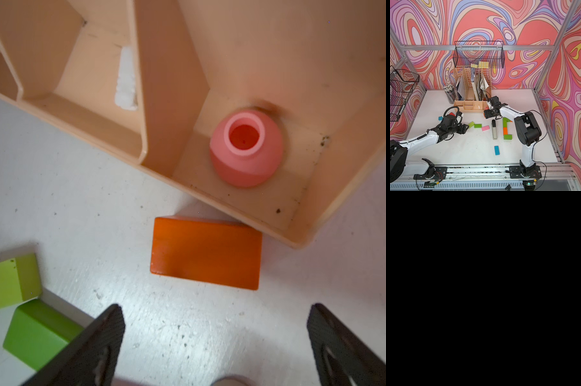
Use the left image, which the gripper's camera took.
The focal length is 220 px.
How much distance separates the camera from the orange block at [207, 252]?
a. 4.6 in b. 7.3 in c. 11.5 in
a
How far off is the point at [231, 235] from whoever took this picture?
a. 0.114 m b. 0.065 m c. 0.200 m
a
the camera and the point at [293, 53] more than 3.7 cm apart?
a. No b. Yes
b
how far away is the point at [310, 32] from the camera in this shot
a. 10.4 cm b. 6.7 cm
b
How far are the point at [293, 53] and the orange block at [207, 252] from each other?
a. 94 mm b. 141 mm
a
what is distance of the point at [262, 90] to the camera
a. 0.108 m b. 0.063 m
a
